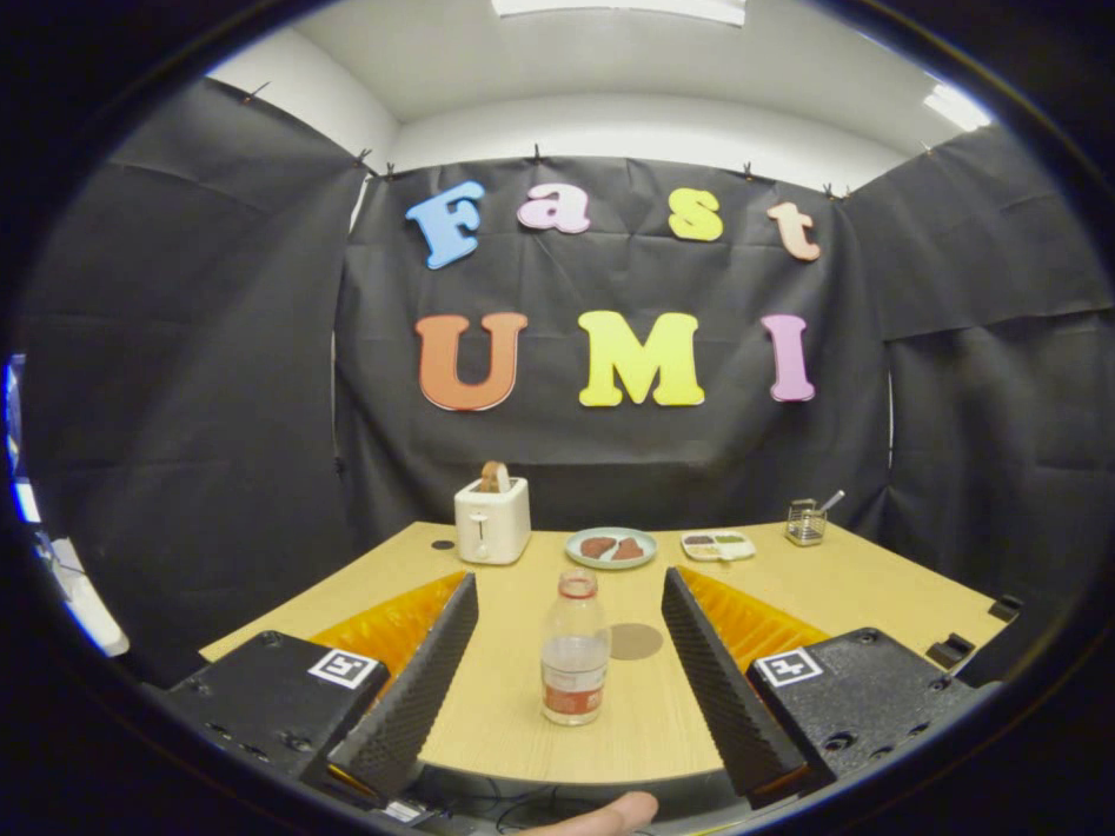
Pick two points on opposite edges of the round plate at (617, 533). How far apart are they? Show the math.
Real span ≈ 19.6 cm
Edges: (565, 548), (657, 548)
Apparent span = 657 - 565 = 92 px
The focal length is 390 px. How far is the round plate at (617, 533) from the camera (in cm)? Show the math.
Depth = focal length * real span / apparent span = 390 * 19.6 / 92 = 83.1 cm
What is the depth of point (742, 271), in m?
1.02
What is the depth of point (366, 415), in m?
0.99
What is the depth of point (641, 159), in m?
1.02
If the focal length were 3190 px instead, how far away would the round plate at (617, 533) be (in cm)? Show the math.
Depth = focal length * real span / apparent span = 3190 * 19.6 / 92 = 679.6 cm
